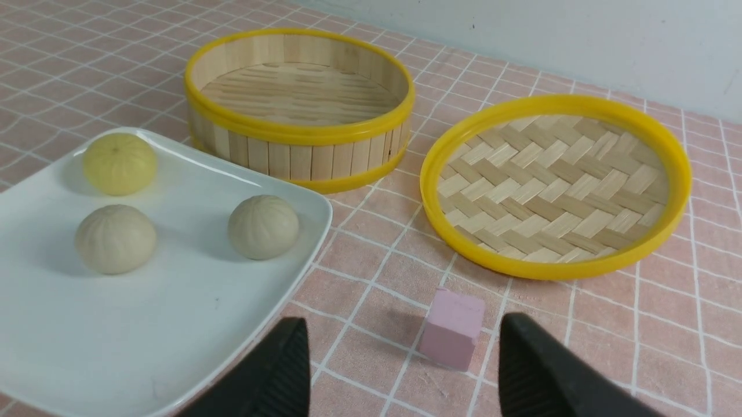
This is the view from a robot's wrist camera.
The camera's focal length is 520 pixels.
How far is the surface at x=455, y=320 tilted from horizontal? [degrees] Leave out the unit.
1
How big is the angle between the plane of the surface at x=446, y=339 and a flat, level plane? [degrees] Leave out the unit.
88
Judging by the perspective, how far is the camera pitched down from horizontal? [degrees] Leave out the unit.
38
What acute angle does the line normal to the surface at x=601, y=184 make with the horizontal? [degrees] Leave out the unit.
61
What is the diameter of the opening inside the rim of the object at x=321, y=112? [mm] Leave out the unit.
213
